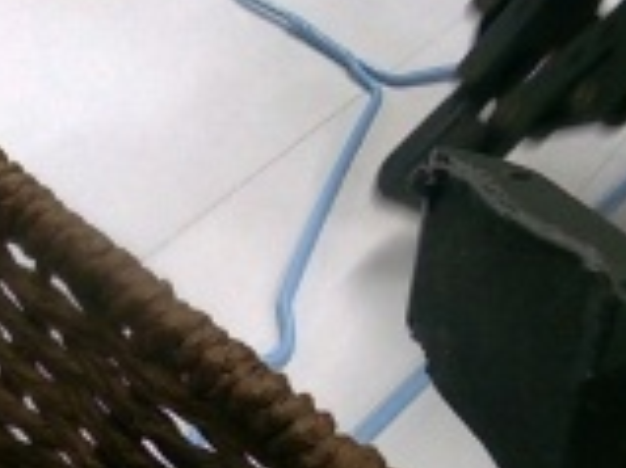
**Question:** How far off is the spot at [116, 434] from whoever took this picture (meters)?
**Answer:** 0.145 m

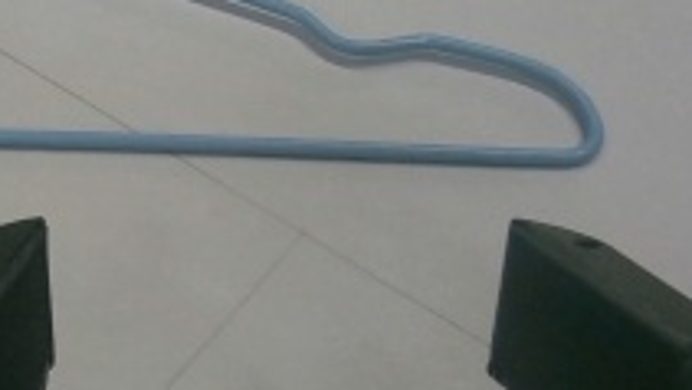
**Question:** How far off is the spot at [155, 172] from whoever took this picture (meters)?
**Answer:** 0.185 m

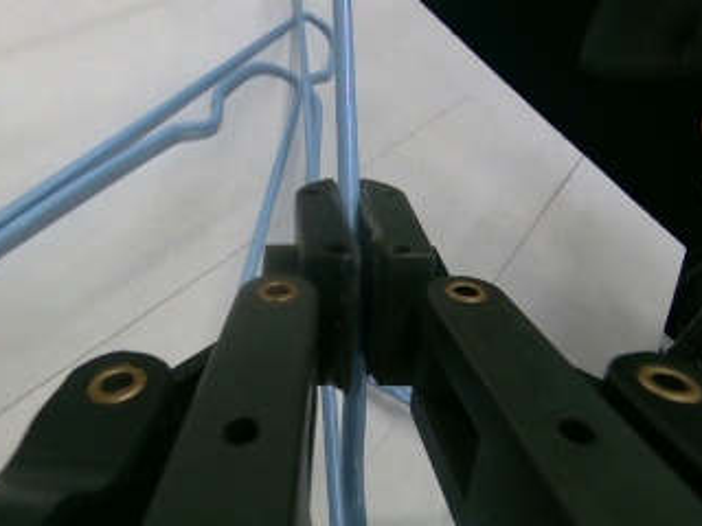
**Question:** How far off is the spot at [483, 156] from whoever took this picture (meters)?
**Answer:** 0.322 m

